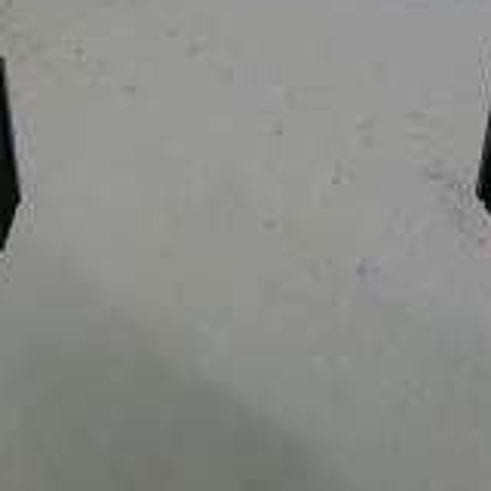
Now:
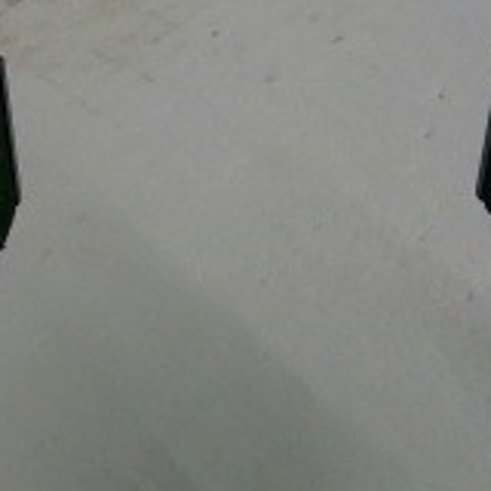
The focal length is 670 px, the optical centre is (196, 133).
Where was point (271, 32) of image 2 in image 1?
[133, 47]
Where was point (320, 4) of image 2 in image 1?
[179, 19]
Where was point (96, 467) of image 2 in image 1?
out of view
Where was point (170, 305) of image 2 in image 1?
[34, 305]
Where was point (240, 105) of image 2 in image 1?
[103, 116]
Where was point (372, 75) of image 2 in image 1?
[227, 80]
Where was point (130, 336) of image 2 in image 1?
out of view
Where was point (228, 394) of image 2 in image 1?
[90, 381]
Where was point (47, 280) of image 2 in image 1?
out of view
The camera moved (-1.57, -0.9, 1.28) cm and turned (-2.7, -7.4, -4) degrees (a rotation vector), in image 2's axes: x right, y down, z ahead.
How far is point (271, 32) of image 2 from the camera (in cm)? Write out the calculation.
Match in image 1: (133, 47)
Lens distortion: small
Corrected for the turn = (133, 47) rotated by (2.7, 7.4, 4) degrees = (227, 14)
Disparity in x = 227 - 271 = -44 px
Pixels from centre = 227 - 196 = 31 px
Depth = (focal length * move right - pixels from centre * move ahead) / disparity = (670 * (-1.57) - 31 * 1.28) / (-44) = (-1051.9 - 39.68) / (-44) = -1091.58 / (-44) = 24.8 cm
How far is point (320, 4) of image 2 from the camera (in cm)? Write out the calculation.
Match in image 1: (179, 19)
Lens distortion: small
Corrected for the turn = (179, 19) rotated by (2.7, 7.4, 4) degrees = (275, -12)
Disparity in x = 275 - 320 = -45 px
Pixels from centre = 275 - 196 = 79 px
Depth = (focal length * move right - pixels from centre * move ahead) / disparity = (670 * (-1.57) - 79 * 1.28) / (-45) = (-1051.9 - 101.12) / (-45) = -1153.02 / (-45) = 25.6 cm
